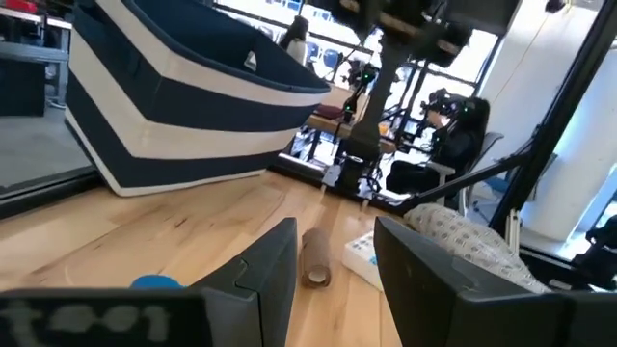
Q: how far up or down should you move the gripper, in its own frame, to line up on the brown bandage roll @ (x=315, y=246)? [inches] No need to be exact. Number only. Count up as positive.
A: -7
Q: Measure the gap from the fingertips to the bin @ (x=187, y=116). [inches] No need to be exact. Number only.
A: 12
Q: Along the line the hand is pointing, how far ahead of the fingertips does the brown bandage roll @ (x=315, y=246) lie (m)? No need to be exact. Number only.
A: 0.29
